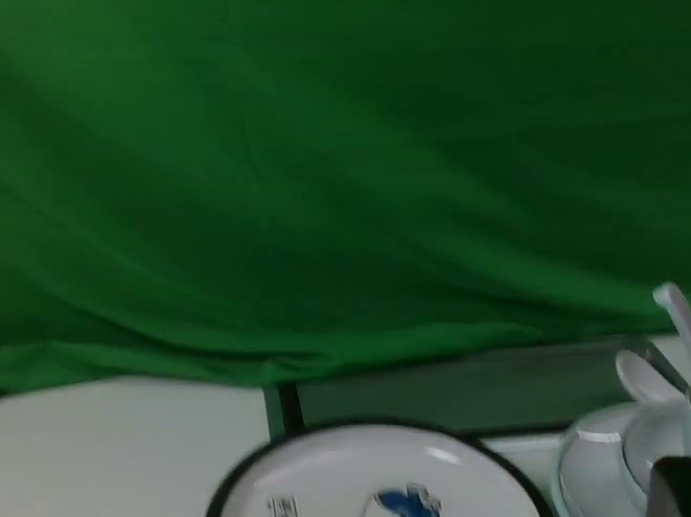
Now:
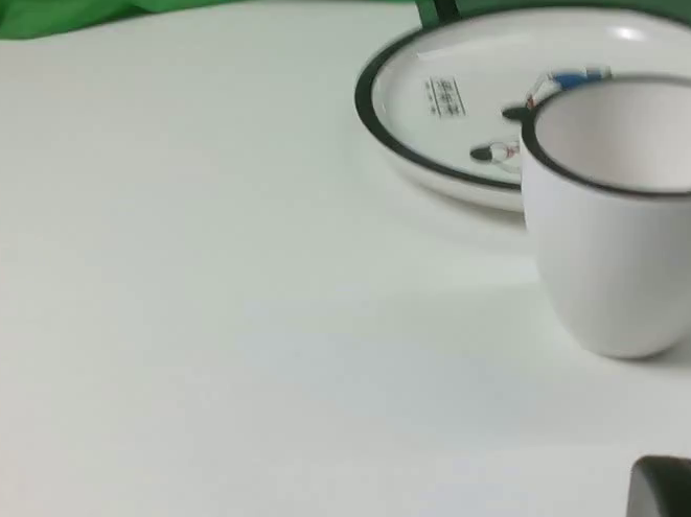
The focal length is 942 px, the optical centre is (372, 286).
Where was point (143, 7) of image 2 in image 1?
[11, 390]
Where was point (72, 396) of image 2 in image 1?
out of view
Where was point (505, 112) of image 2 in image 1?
out of view
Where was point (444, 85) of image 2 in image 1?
[284, 504]
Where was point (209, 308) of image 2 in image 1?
out of view
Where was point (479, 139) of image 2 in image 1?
out of view
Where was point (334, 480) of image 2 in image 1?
out of view
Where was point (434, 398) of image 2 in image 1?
out of view
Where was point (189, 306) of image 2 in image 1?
out of view
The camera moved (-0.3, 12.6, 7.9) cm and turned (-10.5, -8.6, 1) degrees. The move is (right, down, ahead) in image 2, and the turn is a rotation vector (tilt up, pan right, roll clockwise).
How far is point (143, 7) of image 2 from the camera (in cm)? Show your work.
Same point in image 1: (11, 390)
Lens distortion: small
Corrected for the turn = (11, 390) rotated by (10.5, 8.6, -1) degrees = (167, 221)
Disparity in y = 221 - 7 = 214 px
Pixels from centre = 221 - 286 = -65 px
Depth = (focal length * move down - pixels from centre * move ahead) / disparity = (942 * 12.6 - (-65) * 7.9) / 214 = (11869.2 - (-513.5)) / 214 = 12382.7 / 214 = 57.9 cm
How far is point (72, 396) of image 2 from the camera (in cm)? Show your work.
Same point in image 1: out of view, so can't triangulate
Estimated depth ~ 32.5 cm
